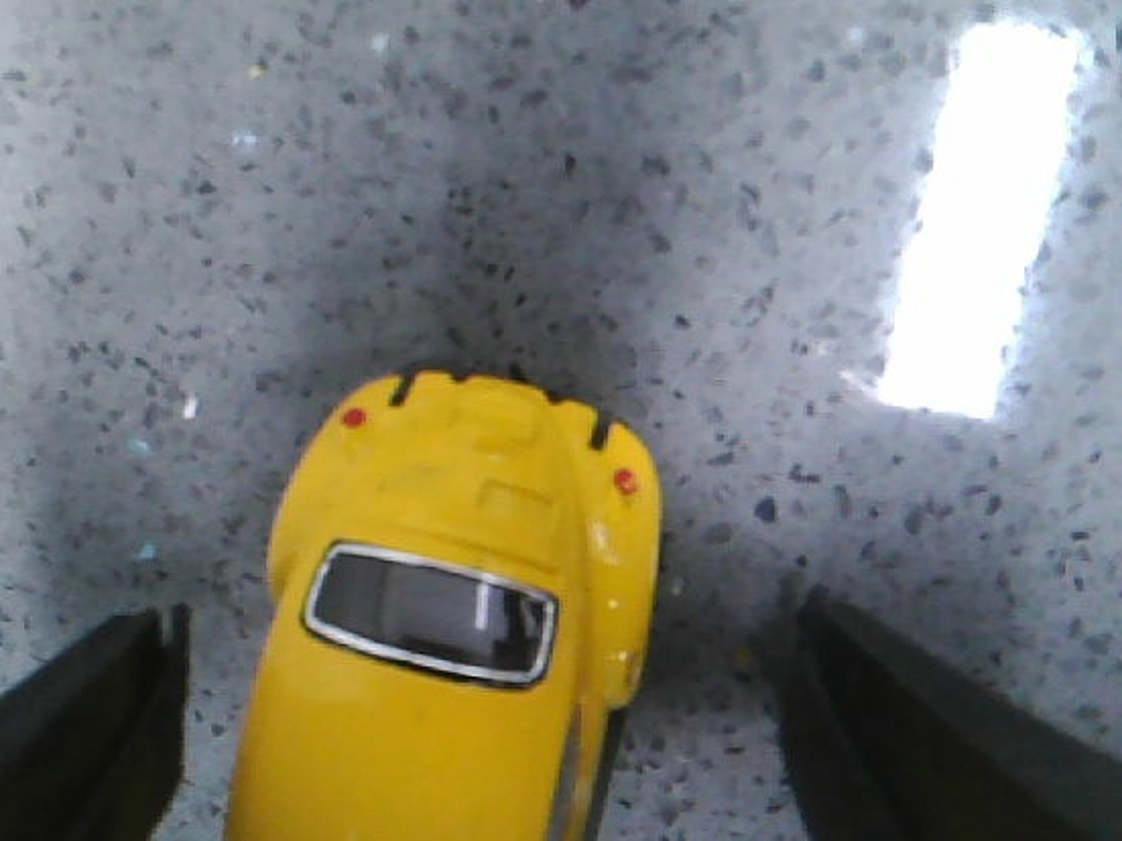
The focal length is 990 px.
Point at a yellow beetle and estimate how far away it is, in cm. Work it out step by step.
Pixel: (468, 527)
Edge pixels: (260, 661), (613, 717)
Apparent size = √((613 - 260)² + (717 - 661)²) = 357 px
Physical size ≈ 4.0 cm
Distance from the camera = focal length · physical size / apparent size = 990 · 4.0 / 357 = 11.1 cm
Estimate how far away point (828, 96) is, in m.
0.11
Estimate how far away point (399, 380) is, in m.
0.12
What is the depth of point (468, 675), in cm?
9.9
